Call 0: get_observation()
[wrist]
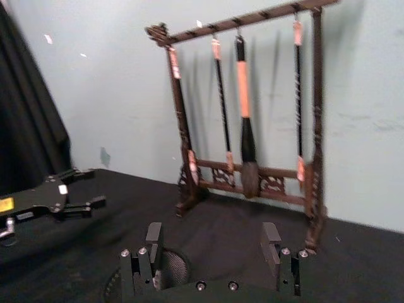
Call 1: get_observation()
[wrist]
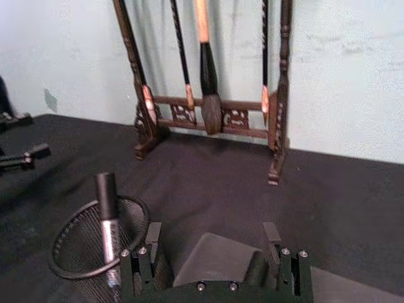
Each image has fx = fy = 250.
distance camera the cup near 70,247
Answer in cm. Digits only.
22.9
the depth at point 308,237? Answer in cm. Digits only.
28.4
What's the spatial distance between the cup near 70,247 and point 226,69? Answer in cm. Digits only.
33.1
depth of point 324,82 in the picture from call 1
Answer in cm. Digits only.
35.0
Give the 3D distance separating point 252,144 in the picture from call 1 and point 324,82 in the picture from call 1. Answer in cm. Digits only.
16.0
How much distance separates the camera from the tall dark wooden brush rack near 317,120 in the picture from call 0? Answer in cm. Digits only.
33.6
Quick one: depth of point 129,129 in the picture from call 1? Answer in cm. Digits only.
58.9
